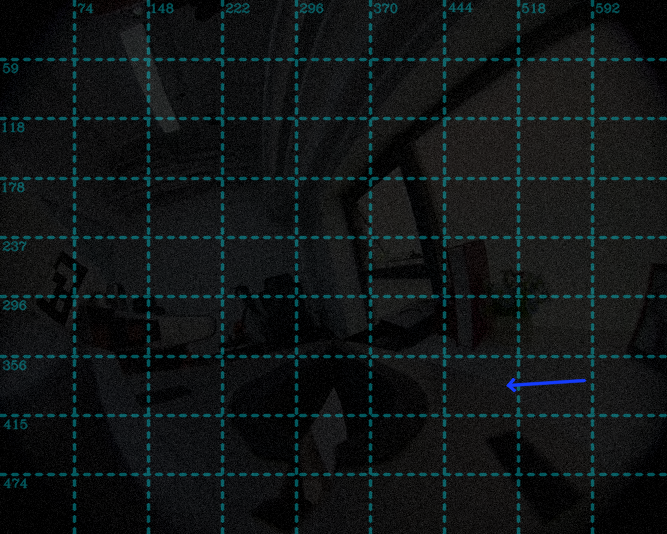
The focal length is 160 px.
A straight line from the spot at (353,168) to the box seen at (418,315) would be one hundred eighteen centimetres long.
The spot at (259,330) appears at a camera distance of two hundred twenty-four centimetres.
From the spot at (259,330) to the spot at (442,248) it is two hundred forty-seven centimetres.
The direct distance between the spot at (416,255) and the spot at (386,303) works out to fifty-five centimetres.
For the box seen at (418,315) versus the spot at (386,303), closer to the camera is the box seen at (418,315).
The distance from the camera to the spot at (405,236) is one hundred twenty-five centimetres.
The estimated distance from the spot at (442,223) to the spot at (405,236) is forty-three centimetres.
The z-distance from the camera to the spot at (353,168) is one hundred eighteen centimetres.
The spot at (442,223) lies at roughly eighty-two centimetres from the camera.
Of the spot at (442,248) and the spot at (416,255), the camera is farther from the spot at (416,255).
